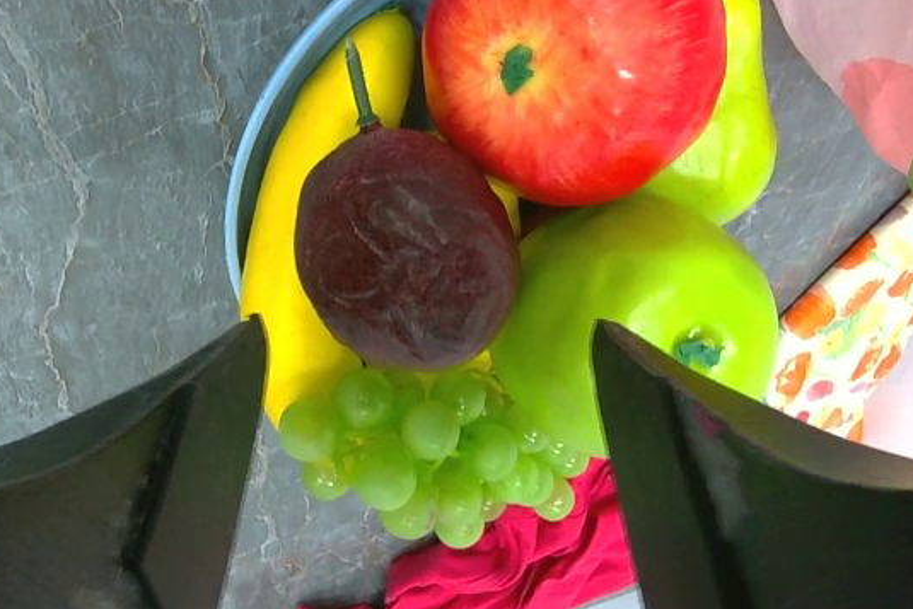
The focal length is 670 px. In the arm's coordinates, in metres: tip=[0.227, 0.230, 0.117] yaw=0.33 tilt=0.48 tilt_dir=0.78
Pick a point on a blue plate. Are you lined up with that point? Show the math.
Blue plate: pixel (290, 63)
Spot straight below the gripper: (423, 328)
Offset right in the picture ≈ -0.005 m
Offset up in the picture ≈ 0.037 m
Picture right, in the arm's axes = (cos(yaw), sin(yaw)) = (cos(0.33), sin(0.33)) = (0.946, 0.324)
Picture up, in the arm's axes = (-sin(yaw), cos(yaw)) = (-0.324, 0.946)
Move = offset right · picture right + offset up · picture up = -0.005 · (0.946, 0.324) + 0.037 · (-0.324, 0.946) = (-0.017, 0.033) m
Target = tip + move = (0.227, 0.230) + (-0.017, 0.033) = (0.210, 0.263) m
Length of the move = √((-0.017)² + 0.033²) = 0.037 m
Lined up (within 0.02 m)? 0.037 ≥ 0.02, so no
